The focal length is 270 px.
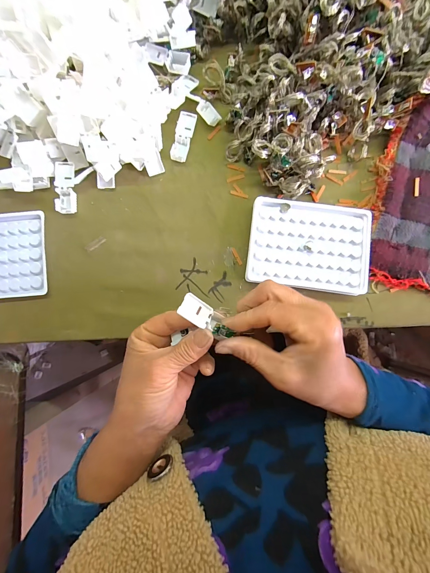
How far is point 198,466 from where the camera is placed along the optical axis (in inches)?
10.10

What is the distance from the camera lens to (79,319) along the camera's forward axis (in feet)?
0.980

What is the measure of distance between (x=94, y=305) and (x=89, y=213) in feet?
0.344

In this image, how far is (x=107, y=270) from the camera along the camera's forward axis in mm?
304

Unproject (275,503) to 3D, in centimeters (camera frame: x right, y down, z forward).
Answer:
(4.7, 16.9, 21.2)

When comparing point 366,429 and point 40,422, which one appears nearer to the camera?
point 366,429

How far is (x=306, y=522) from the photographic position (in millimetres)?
195

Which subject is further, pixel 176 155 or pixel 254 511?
pixel 176 155

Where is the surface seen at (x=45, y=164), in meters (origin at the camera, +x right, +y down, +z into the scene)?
(-0.187, -0.134, 0.300)

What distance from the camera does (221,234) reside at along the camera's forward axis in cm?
31.3

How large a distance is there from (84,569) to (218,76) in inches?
18.33

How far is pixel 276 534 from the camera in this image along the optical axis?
0.638 feet

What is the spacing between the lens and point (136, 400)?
0.713ft

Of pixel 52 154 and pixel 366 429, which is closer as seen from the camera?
pixel 366 429

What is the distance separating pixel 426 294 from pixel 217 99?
333 millimetres

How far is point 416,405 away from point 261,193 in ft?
0.867

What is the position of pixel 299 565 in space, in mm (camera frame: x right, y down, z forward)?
(54, 180, 175)

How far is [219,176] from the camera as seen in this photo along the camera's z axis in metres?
0.321

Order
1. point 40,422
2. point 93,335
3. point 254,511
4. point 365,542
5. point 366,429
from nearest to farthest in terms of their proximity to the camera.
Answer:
point 365,542 < point 254,511 < point 366,429 < point 93,335 < point 40,422

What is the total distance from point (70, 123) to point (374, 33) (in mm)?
322

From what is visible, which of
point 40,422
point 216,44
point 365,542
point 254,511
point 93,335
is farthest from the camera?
point 40,422

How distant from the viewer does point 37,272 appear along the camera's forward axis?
296 millimetres
